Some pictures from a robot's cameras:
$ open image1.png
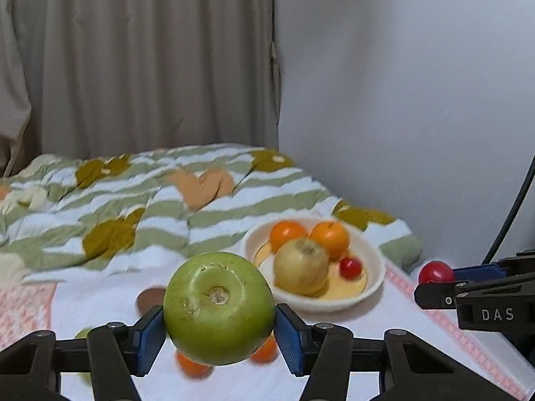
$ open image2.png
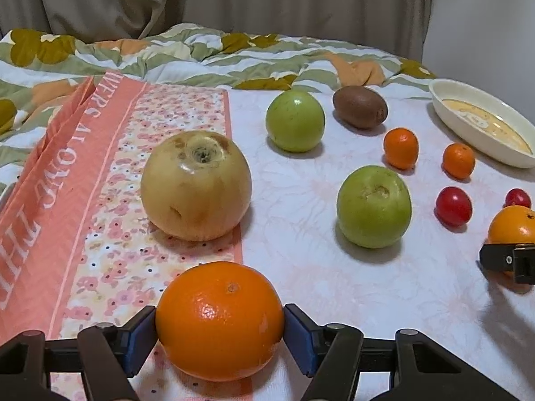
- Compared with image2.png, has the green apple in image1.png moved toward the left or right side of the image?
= left
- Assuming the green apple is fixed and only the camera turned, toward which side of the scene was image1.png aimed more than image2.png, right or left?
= right
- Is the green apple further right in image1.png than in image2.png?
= no
